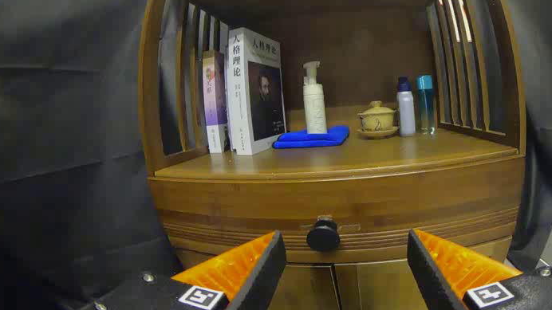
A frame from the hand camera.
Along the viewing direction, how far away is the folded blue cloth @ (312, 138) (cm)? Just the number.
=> 50.2
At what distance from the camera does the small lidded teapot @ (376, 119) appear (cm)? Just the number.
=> 48.5
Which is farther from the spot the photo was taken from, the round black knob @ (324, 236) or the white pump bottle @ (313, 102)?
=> white pump bottle
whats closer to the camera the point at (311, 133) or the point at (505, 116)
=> point at (505, 116)
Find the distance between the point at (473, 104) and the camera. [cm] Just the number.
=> 35.2
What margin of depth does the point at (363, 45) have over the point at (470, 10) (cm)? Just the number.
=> 30.3
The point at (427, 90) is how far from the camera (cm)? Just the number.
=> 46.4
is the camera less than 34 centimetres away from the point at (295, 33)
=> No.
